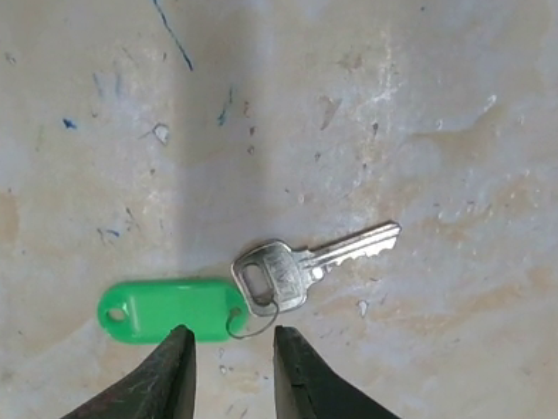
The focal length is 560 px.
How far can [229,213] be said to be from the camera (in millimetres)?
168

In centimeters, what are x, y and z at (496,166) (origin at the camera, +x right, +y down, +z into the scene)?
(6.4, -1.2, 16.8)

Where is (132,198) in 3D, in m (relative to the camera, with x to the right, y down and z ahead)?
(-0.044, -0.003, 0.165)

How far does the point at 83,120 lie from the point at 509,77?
118 mm

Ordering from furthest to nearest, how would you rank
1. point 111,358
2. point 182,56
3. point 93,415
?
point 111,358 > point 182,56 > point 93,415

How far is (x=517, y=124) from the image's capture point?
164mm

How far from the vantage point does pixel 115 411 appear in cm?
8.4

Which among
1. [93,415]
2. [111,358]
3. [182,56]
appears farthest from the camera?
[111,358]

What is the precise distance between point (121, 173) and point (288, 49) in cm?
5.9

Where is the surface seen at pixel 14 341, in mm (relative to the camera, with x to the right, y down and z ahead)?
(-89, 44, 179)

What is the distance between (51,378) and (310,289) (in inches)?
3.75

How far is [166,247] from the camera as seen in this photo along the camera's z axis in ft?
0.560

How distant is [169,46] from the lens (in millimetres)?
150

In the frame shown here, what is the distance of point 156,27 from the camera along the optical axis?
0.488 ft

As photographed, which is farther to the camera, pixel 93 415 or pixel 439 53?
pixel 439 53

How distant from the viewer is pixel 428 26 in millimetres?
153

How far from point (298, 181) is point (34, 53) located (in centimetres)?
8.0

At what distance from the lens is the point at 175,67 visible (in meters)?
0.153

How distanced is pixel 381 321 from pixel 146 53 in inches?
4.34

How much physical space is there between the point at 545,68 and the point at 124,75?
0.378 feet

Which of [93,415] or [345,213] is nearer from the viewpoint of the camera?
[93,415]

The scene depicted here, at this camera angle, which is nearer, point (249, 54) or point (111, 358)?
point (249, 54)

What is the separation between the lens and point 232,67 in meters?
0.153
